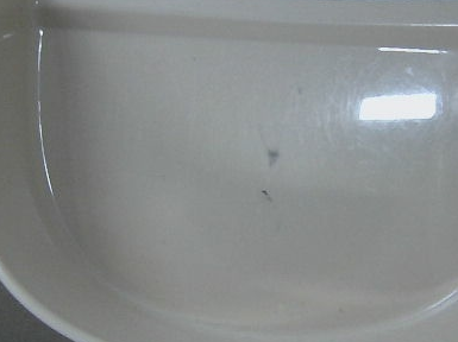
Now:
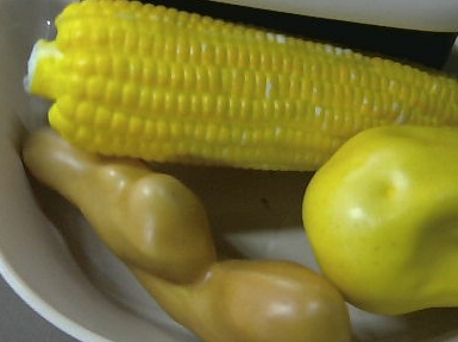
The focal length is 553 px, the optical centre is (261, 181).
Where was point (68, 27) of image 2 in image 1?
moved
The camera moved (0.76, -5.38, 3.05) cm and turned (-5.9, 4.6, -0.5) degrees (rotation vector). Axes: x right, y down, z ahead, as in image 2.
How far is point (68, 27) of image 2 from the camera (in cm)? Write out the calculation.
Match in image 1: it moved, so can't triangulate
Depth ≈ 17.2 cm
